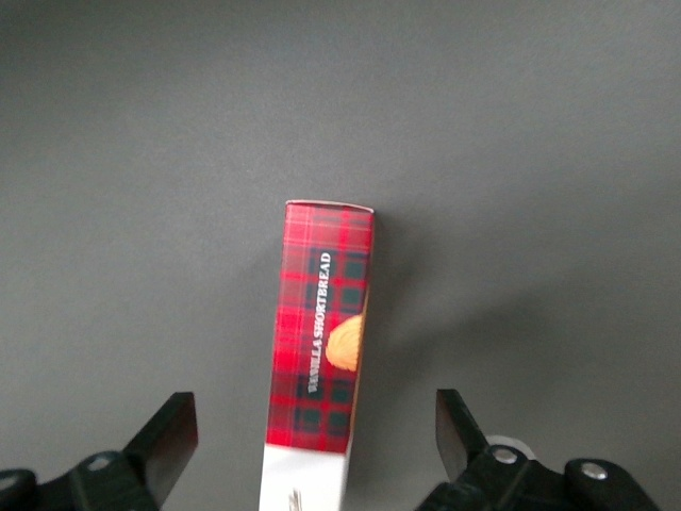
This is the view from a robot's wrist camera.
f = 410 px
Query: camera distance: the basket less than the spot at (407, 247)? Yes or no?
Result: I can't find the basket in this picture.
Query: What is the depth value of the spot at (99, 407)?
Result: 31.4 centimetres
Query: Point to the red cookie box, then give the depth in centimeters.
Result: (320, 346), 19.6 centimetres
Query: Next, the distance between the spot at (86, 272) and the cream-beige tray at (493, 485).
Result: I can't tell, because I don't see any cream-beige tray.
